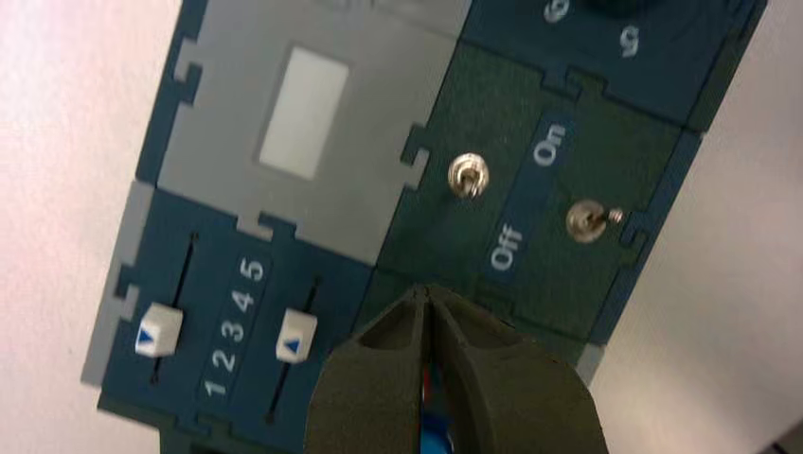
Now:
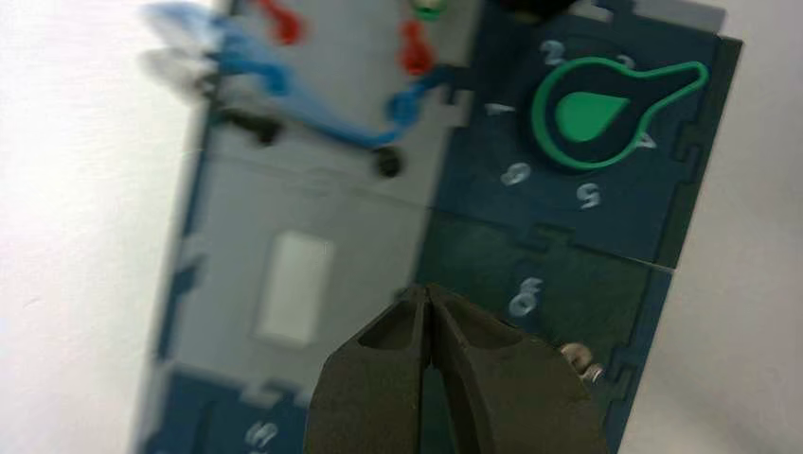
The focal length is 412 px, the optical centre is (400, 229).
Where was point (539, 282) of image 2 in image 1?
[565, 132]
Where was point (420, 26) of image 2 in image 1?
out of view
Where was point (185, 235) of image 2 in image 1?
[183, 41]
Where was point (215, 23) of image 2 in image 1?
out of view
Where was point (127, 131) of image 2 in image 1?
out of view
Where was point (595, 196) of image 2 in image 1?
[635, 43]
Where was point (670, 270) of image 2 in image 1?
[700, 135]
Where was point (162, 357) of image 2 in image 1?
[148, 178]
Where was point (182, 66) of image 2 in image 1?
out of view
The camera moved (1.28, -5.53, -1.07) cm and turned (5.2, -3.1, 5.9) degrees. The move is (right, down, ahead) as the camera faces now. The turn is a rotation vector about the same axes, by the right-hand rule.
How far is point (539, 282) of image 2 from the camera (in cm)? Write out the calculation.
In image 1: (565, 132)
Lens distortion: small
Corrected for the turn = (565, 132) rotated by (-5.2, 3.1, -5.9) degrees = (579, 151)
Shift in y = 151 − 282 = -131 px
Pixels from centre = 151 − 229 = -78 px
Depth = (focal length × move down − pixels from centre × move ahead) / shift = (412 × (-5.53) − (-78) × (-1.07)) / (-131) = (-2278.36 − 83.46) / (-131) = -2361.82 / (-131) = 18.0 cm
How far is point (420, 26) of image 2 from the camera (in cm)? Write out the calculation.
In image 1: out of view, so can't triangulate
Estimated depth ≈ 17.6 cm
